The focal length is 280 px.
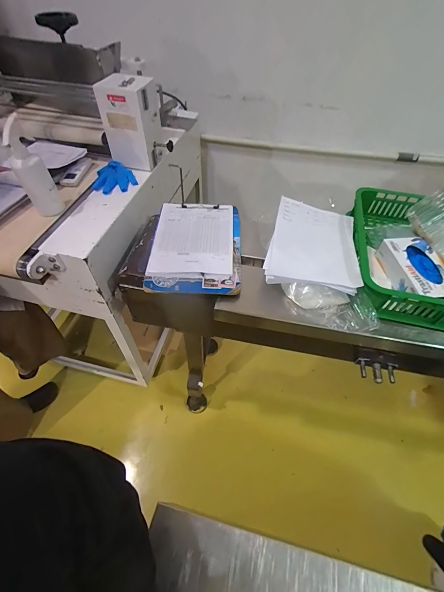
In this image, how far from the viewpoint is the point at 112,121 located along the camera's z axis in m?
0.76

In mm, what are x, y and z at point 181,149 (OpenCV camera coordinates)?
(-160, -577, 1115)

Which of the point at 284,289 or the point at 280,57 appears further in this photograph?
the point at 280,57

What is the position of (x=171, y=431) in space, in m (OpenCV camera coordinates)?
(-0.235, 0.632, 1.318)

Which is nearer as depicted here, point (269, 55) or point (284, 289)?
point (284, 289)

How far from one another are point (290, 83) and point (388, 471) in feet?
6.02

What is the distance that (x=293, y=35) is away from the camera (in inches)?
47.10

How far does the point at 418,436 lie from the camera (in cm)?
131.1

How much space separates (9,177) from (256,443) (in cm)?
134.1

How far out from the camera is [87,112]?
84.0cm

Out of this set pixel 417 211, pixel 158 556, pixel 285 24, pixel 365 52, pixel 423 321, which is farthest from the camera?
pixel 365 52

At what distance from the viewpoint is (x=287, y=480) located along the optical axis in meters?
1.21

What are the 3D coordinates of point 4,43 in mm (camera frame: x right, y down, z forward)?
(-519, -602, 673)

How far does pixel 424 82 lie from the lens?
1300 millimetres

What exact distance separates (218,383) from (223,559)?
103.2cm

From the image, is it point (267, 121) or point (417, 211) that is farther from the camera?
point (267, 121)

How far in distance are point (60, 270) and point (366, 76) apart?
1.60 meters

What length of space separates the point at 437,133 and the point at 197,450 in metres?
1.89

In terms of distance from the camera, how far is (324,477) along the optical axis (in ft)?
4.10

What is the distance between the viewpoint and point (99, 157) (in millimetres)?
873

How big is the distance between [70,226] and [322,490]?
1371 millimetres

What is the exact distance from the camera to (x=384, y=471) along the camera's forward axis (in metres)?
1.27

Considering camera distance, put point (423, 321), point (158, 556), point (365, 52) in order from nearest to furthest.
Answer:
point (158, 556), point (423, 321), point (365, 52)
